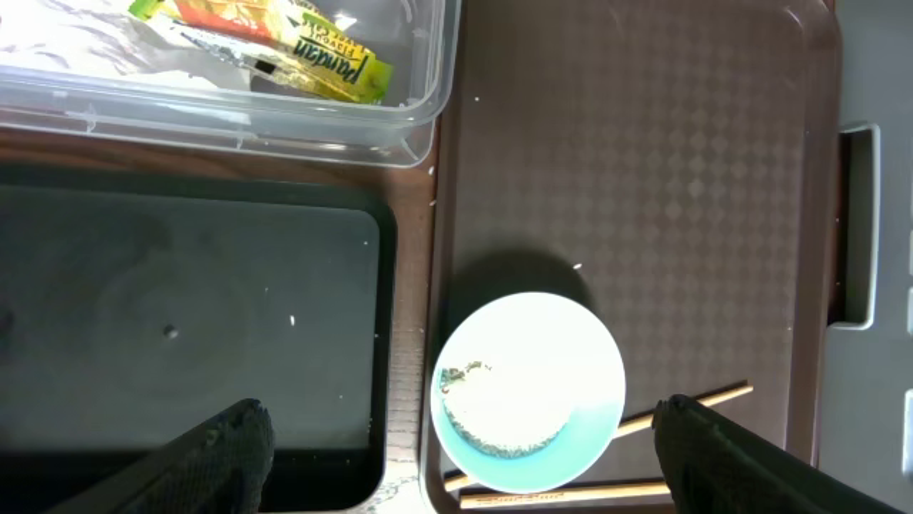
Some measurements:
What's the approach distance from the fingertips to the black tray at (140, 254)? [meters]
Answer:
0.182 m
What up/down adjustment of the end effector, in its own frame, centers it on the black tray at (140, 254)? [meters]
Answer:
0.050 m down
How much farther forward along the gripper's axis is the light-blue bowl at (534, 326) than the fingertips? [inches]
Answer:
7.3 in
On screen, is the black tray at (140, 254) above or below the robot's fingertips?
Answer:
Above
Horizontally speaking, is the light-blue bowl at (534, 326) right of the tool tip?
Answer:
Yep
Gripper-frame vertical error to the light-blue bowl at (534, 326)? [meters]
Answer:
0.103 m down
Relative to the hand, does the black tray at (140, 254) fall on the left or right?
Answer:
Left
